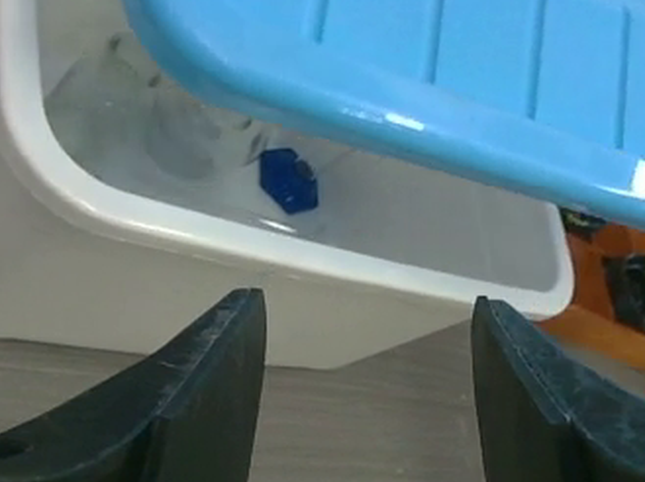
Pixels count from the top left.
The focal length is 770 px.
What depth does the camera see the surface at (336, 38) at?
242 millimetres
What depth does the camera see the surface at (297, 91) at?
229 millimetres
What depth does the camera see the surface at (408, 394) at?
572 millimetres
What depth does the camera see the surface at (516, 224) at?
461 millimetres
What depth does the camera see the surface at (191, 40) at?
218 millimetres
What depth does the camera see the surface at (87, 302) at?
348 millimetres
